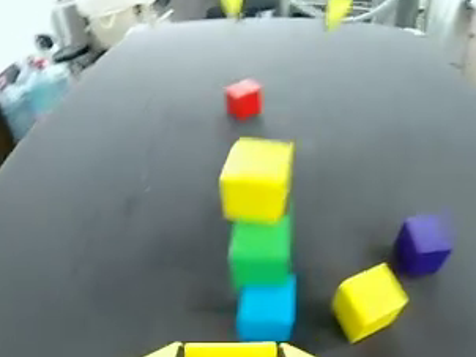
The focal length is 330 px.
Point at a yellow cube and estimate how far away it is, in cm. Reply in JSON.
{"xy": [254, 179], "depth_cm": 16.0}
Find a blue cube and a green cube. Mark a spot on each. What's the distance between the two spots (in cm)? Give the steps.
Blue cube: at (265, 318), depth ≈ 17.6 cm
Green cube: at (257, 247), depth ≈ 17.2 cm
Difference in the image plane ≈ 4.0 cm
Depth difference = 17.6 − 17.2 = 0.4 cm
Straight-line distance = √(difference in the image plane² + depth difference²) = √(4.0² + 0.4²) = 4.0 cm
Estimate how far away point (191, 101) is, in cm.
39.9
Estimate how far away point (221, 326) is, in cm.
20.6
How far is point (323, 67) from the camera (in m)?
0.449
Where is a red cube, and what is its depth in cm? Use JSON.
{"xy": [243, 95], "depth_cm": 34.0}
